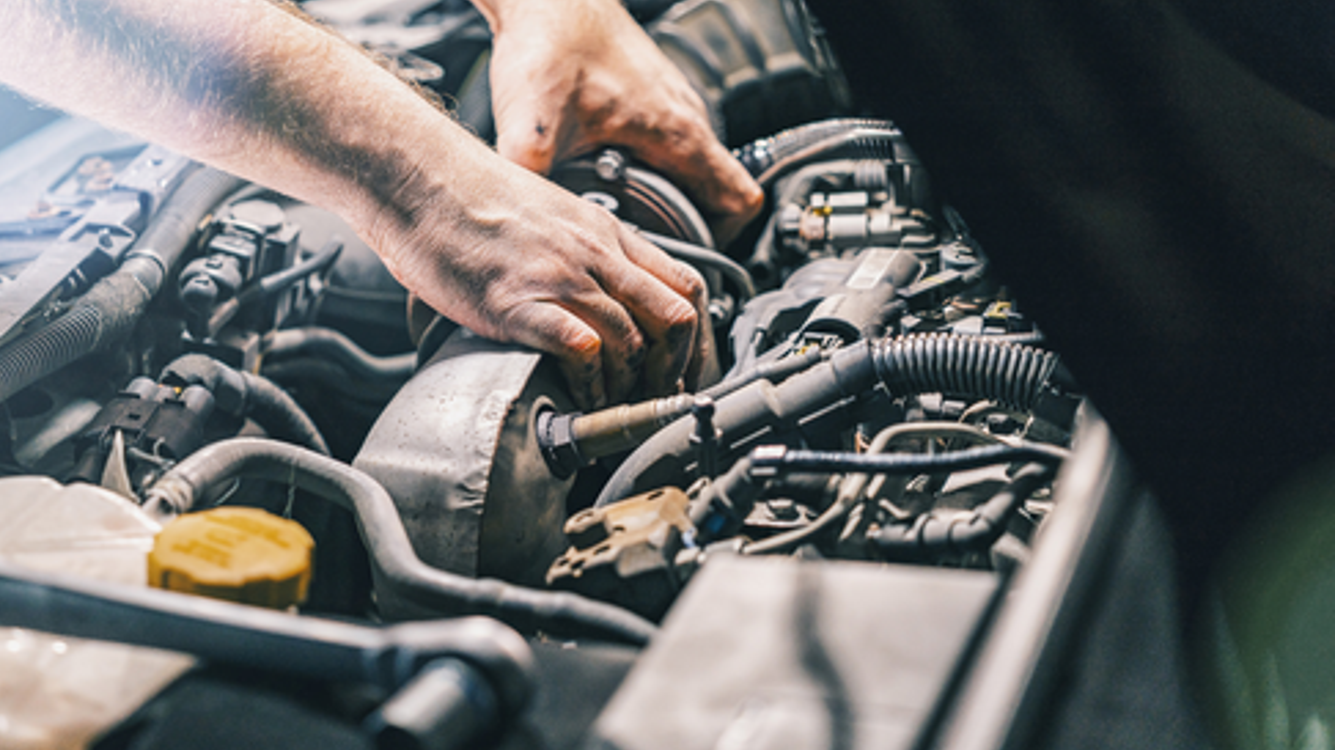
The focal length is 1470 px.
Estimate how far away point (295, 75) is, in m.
0.783
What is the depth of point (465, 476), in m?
0.704
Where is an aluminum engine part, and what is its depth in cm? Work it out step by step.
Position in the image: (473, 460)
Endpoints: (457, 333), (493, 575)
Size in the image = √((493 - 457)² + (575 - 333)²) = 245 px
Physical size ≈ 12.0 cm
Distance = focal length · physical size / size in the image = 1470 · 12.0 / 245 = 72.0 cm
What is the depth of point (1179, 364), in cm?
52.5
